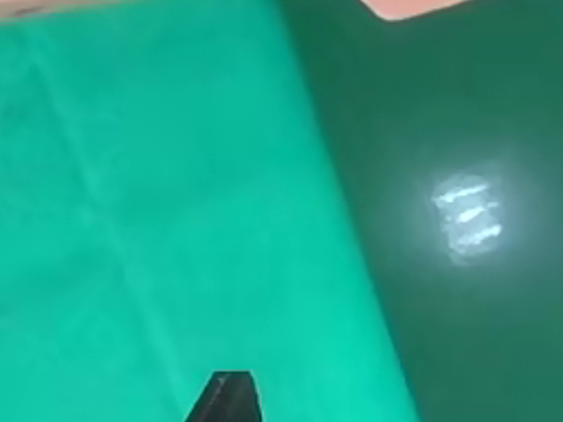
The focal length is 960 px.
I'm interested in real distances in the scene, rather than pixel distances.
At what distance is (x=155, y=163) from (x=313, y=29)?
0.10 metres

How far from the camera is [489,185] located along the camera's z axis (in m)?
0.49

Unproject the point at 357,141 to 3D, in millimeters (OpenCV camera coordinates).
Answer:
(36, -32, 459)

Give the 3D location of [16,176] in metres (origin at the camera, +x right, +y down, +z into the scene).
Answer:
(-0.095, -0.011, 0.392)

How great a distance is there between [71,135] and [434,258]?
17.5 centimetres

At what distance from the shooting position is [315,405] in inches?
17.23

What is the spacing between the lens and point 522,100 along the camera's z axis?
50.6 cm

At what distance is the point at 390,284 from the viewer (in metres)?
0.46

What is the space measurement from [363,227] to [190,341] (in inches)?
3.89

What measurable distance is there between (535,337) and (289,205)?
158 mm

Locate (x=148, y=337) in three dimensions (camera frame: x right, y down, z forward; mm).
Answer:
(-52, 52, 407)

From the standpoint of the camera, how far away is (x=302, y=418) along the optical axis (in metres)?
0.43

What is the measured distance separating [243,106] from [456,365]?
0.16 metres

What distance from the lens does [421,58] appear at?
18.85 inches

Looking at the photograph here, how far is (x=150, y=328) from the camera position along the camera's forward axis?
1.340 ft

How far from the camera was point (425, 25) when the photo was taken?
481 mm

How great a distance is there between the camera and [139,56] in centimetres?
41.8

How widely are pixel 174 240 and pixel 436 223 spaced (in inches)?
5.20
